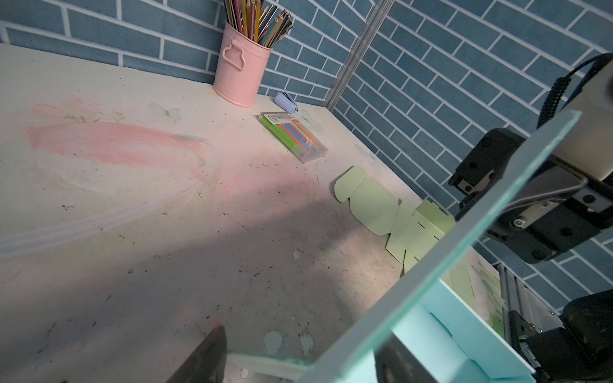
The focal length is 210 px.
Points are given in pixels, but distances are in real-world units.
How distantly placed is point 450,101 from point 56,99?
830 mm

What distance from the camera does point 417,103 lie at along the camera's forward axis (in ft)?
2.210

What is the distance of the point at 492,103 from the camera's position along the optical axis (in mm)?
564

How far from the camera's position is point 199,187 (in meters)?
0.273

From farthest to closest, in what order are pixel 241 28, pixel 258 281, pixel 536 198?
pixel 241 28 → pixel 258 281 → pixel 536 198

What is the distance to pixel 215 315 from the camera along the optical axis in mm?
190

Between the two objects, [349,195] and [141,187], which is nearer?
[141,187]

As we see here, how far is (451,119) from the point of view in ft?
2.052

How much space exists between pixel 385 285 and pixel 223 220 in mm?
247

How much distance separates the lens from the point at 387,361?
2.97 inches

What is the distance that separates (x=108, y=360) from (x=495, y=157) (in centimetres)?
33.7

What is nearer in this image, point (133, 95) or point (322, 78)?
point (133, 95)

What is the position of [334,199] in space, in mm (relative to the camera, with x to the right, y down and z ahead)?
(68, -15, 408)

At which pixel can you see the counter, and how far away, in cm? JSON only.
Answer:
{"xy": [265, 233], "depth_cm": 27.7}

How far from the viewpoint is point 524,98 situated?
52.6 centimetres

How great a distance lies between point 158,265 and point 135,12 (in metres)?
0.410

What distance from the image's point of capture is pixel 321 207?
1.219 feet

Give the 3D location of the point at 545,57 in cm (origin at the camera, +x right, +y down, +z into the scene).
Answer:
(56.4, -32.4, 49.3)
